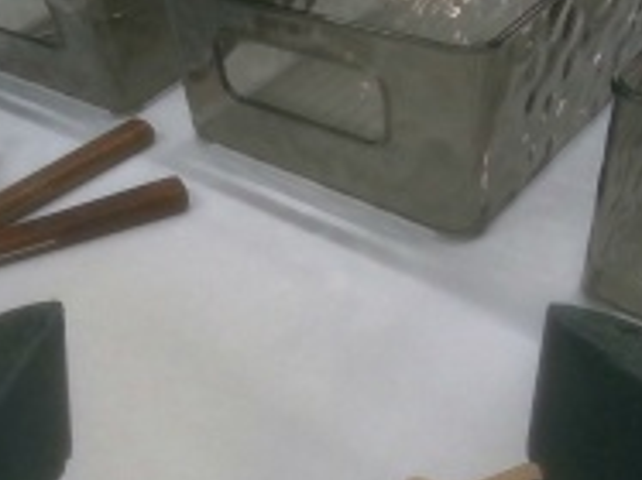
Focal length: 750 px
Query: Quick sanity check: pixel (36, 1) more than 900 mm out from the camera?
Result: no
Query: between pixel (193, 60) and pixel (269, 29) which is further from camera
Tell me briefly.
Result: From the camera's viewpoint, the farther of pixel (193, 60) and pixel (269, 29) is pixel (193, 60).
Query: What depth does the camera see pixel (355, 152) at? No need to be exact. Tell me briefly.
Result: From the lens, pixel (355, 152) is about 289 mm away.
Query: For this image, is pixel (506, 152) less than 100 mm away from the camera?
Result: no
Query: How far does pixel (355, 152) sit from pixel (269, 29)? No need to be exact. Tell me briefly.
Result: The direct distance between pixel (269, 29) and pixel (355, 152) works out to 55 mm.
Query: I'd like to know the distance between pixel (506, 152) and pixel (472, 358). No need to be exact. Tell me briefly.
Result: The straight-line distance between pixel (506, 152) and pixel (472, 358) is 77 mm.
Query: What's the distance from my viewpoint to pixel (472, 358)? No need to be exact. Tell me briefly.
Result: The z-distance from the camera to pixel (472, 358) is 241 mm.
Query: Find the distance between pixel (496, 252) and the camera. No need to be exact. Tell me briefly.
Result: Along the camera's viewing axis, pixel (496, 252) is 278 mm out.
